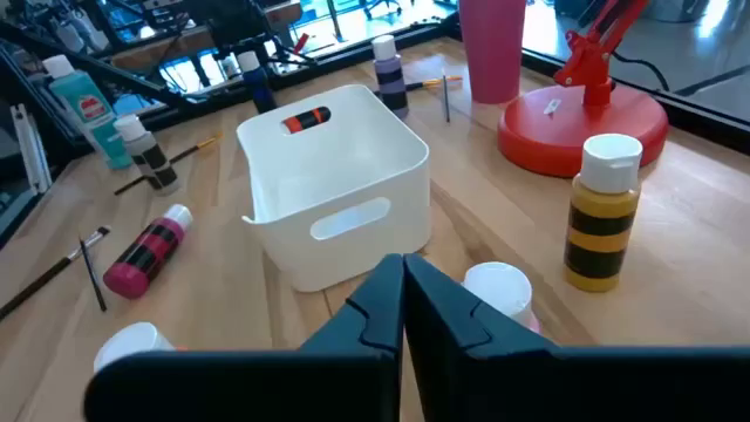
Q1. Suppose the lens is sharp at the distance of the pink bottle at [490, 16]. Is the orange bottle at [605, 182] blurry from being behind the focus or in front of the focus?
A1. In front of the focus.

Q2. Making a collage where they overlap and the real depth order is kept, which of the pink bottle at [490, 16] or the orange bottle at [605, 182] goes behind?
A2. The pink bottle.

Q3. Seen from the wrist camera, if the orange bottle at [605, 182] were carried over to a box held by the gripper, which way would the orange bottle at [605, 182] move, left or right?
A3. Left.

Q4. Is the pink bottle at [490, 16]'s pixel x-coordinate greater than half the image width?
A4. Yes.

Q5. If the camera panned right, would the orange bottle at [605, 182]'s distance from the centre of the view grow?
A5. No.

